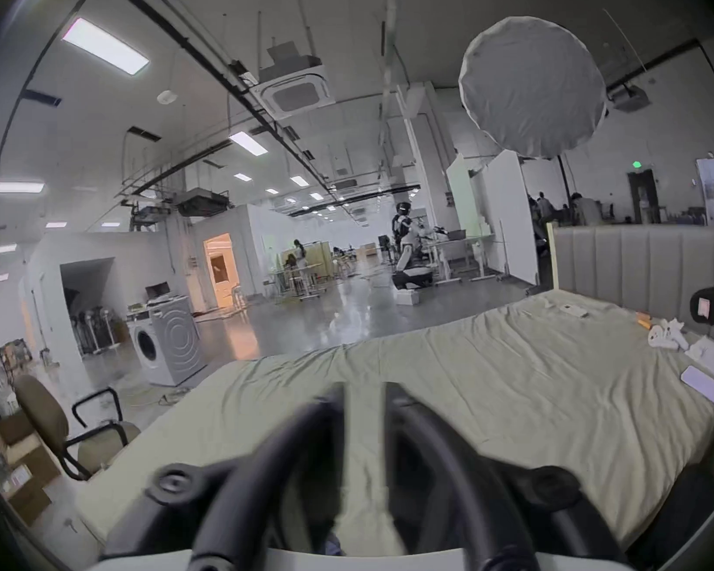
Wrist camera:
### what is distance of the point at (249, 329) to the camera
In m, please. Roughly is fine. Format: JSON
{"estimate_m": 4.1}

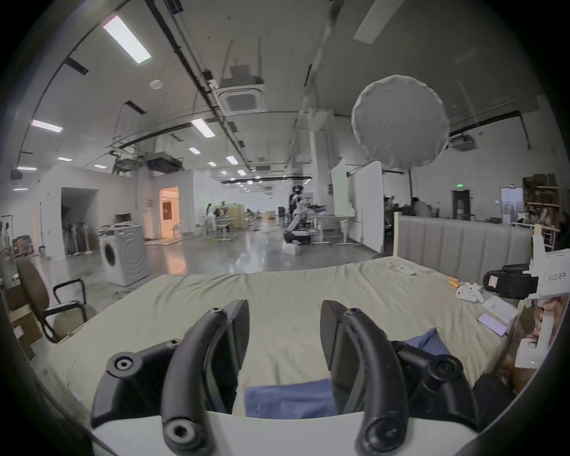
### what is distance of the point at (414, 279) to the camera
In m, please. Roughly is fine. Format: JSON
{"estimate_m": 0.8}

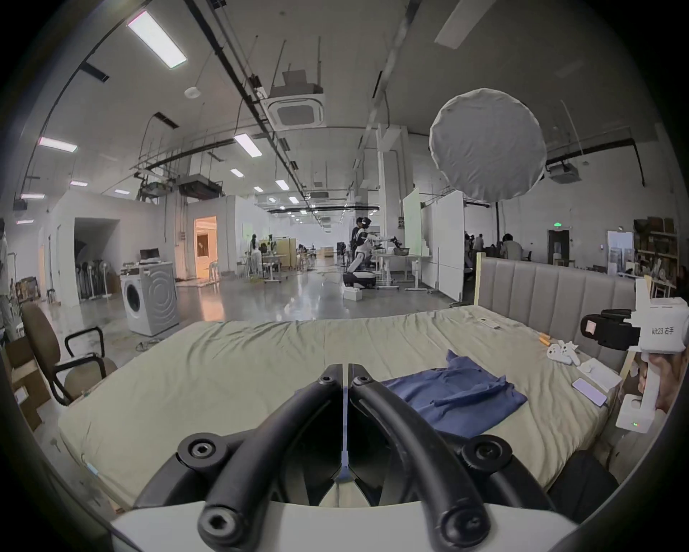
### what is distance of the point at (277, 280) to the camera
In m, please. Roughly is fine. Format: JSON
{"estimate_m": 5.6}

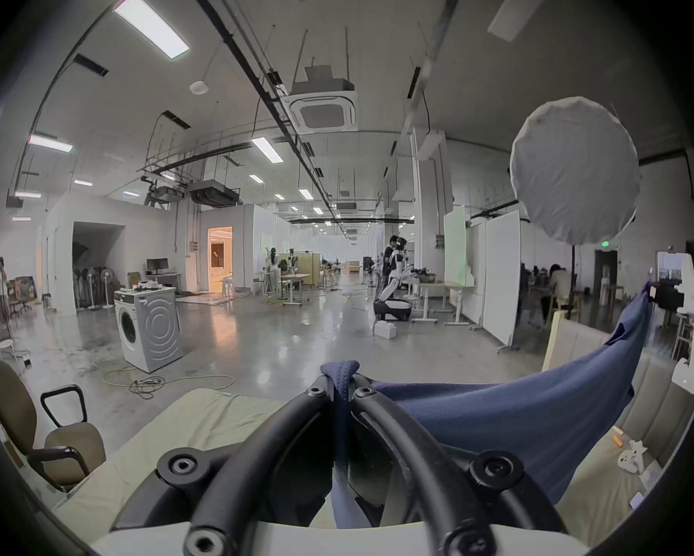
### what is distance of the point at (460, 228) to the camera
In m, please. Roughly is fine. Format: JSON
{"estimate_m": 3.7}

